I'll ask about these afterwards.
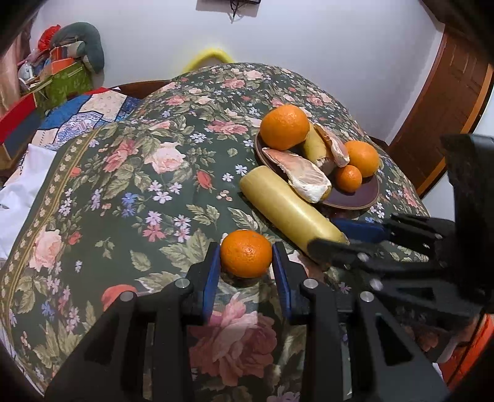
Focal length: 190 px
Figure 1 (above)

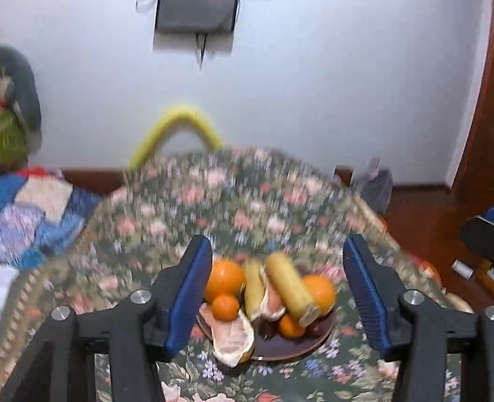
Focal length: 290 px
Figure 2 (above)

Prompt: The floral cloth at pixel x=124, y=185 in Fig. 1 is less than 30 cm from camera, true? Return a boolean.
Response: True

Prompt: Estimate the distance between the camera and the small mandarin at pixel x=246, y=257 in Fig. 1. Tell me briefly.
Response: About 10.5 cm.

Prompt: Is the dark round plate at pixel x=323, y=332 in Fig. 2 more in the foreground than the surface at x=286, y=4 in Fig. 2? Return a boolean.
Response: True

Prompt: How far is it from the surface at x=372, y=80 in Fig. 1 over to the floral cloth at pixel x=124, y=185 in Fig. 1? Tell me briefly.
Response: Roughly 202.9 cm in a straight line.

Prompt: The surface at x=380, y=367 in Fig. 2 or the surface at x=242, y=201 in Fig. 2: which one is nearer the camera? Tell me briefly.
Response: The surface at x=380, y=367 in Fig. 2 sits closer.

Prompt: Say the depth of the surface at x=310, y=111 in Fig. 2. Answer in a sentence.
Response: The camera is 158.9 cm from the surface at x=310, y=111 in Fig. 2.

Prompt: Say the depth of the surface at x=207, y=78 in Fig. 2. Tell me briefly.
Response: Approximately 140.8 cm.

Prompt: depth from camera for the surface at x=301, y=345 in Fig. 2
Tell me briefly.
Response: Its depth is about 32.9 cm.

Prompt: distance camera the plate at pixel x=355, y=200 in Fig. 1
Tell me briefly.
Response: 21.4 cm, roughly.

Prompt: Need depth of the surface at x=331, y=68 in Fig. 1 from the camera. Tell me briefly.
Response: I'd say 118.7 cm.

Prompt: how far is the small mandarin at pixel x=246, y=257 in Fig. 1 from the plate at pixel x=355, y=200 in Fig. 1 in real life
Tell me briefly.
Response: approx 17.9 cm

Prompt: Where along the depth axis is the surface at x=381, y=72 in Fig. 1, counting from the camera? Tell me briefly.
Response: About 115.6 cm.

